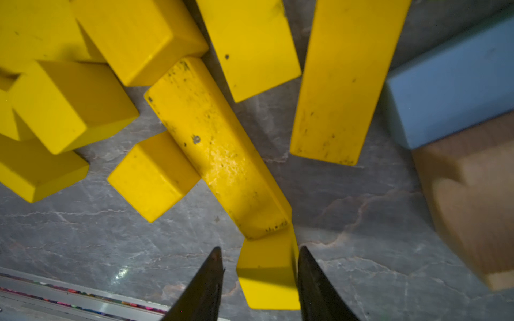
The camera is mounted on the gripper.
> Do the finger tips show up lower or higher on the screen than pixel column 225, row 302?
higher
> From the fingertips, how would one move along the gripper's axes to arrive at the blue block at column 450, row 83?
right by 6.6 centimetres; up by 8.1 centimetres; forward by 0.4 centimetres
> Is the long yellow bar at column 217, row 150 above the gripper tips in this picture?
yes
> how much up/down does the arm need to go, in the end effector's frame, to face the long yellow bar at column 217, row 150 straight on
up by 5.1 centimetres
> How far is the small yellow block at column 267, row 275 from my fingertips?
around 1.0 centimetres
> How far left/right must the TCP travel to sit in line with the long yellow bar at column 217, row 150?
left by 2.1 centimetres
